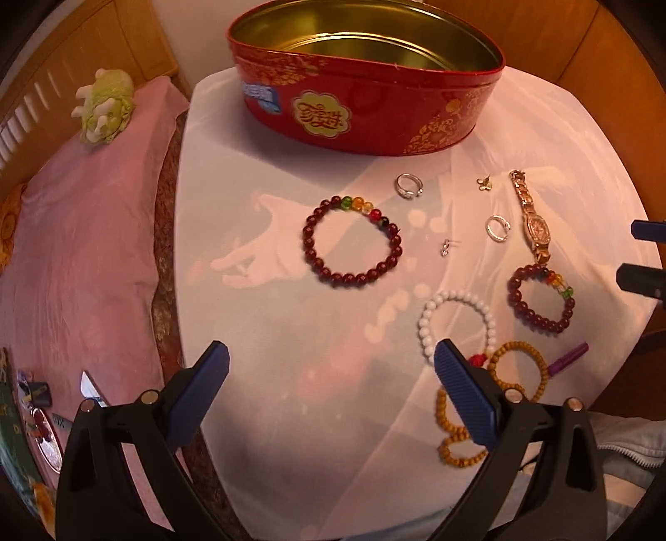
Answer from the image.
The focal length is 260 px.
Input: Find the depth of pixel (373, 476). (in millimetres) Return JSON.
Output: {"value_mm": 121}
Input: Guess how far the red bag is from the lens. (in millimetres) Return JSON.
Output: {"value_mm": null}
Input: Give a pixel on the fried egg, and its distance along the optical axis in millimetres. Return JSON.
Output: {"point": null, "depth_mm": null}
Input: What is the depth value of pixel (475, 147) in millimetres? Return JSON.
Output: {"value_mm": 187}
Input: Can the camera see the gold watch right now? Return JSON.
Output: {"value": true}
